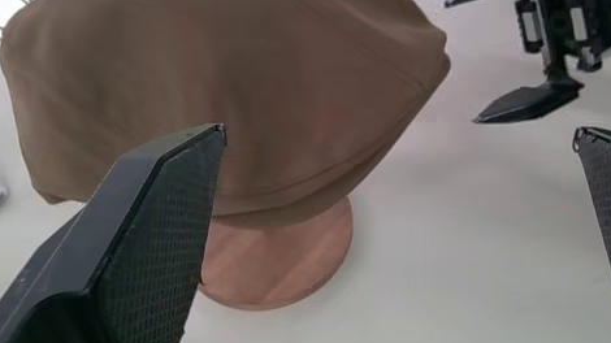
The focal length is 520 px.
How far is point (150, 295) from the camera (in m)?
0.069
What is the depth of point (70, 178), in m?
0.258
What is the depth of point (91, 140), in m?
0.250
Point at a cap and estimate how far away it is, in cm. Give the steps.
Pixel: (219, 48)
Edges: (4, 35), (433, 90)
Apparent size = sqrt((433 - 4)^2 + (90 - 35)^2) = 433 px
Actual size ≈ 21.8 cm
Depth = focal length * actual size / apparent size = 520 * 21.8 / 433 = 26.2 cm
